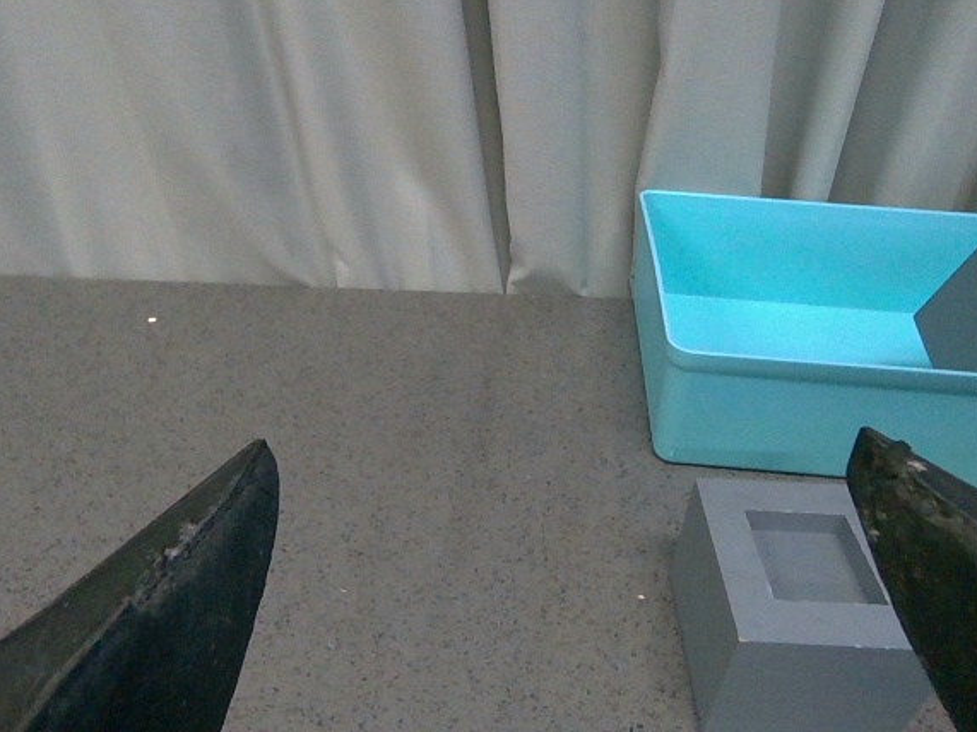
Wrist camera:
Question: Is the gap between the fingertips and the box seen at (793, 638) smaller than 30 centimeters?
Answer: yes

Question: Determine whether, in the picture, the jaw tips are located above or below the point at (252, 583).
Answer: above

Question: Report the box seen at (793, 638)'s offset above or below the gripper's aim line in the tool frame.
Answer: down 18.5 centimeters

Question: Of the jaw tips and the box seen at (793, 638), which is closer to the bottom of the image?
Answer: the box seen at (793, 638)

